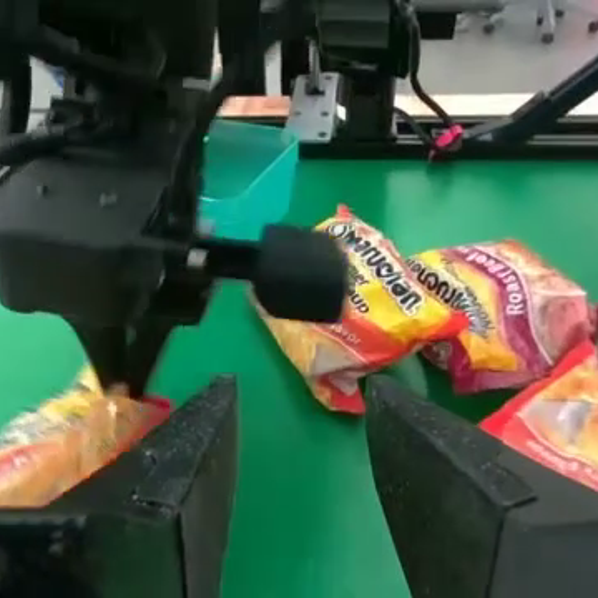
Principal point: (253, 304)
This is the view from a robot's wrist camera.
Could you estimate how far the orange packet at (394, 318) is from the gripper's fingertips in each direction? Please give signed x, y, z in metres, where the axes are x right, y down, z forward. (0.066, -0.011, 0.180)
